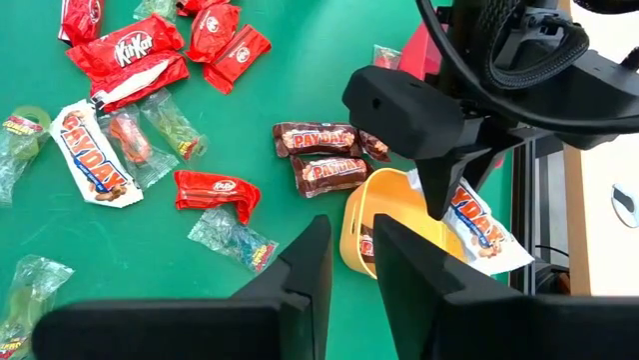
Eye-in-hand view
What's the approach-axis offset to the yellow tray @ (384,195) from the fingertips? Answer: 23.8 centimeters
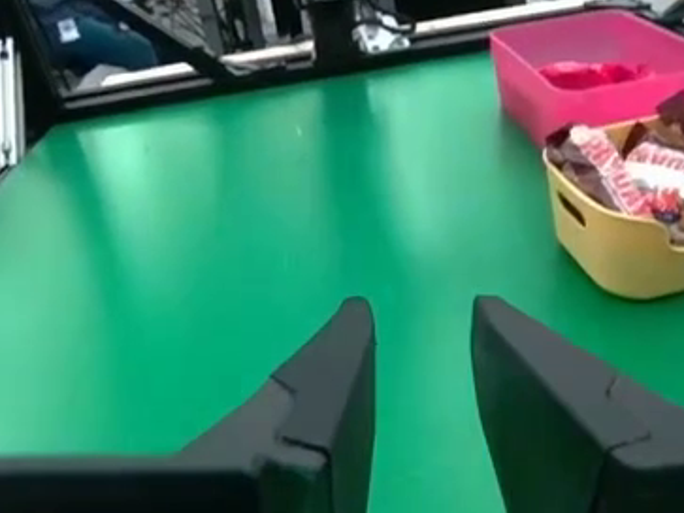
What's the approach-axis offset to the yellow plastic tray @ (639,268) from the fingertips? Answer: 18.7 centimeters
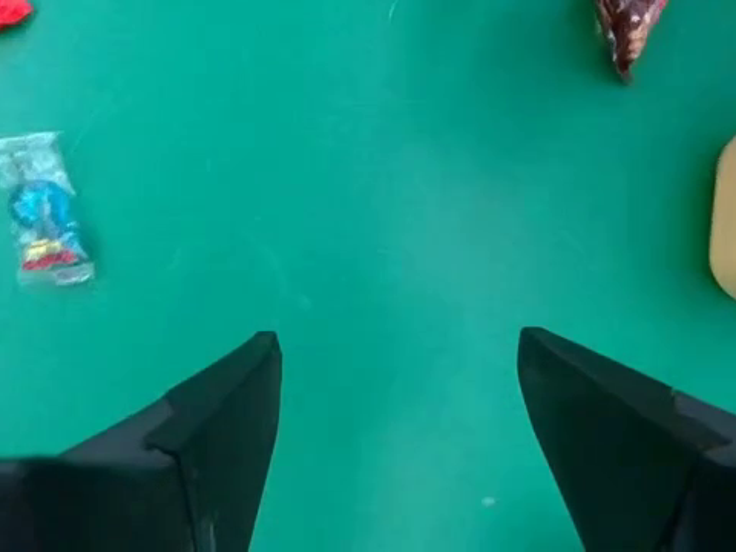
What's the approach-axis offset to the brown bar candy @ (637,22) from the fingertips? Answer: 16.3 centimeters
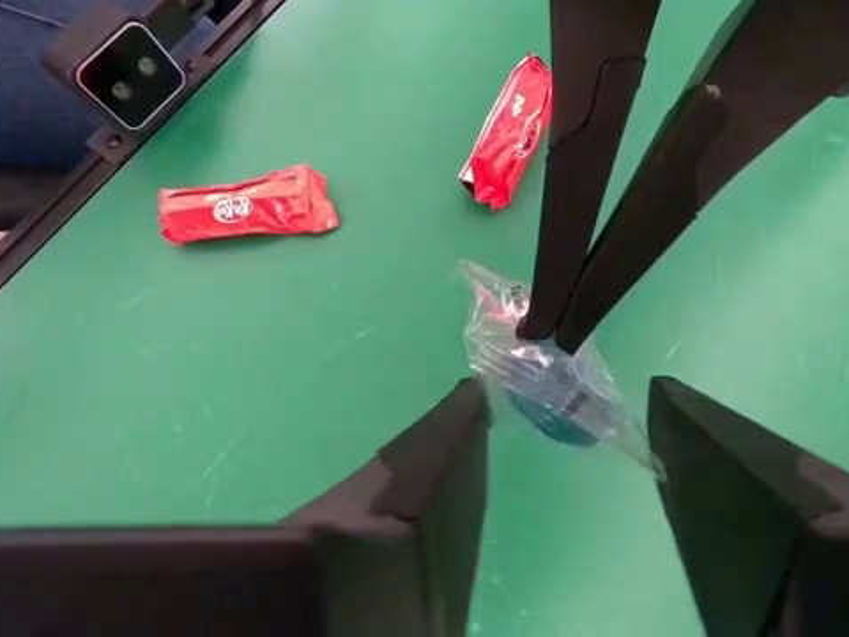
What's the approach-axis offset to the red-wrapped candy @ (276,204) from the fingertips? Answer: 18.9 centimeters
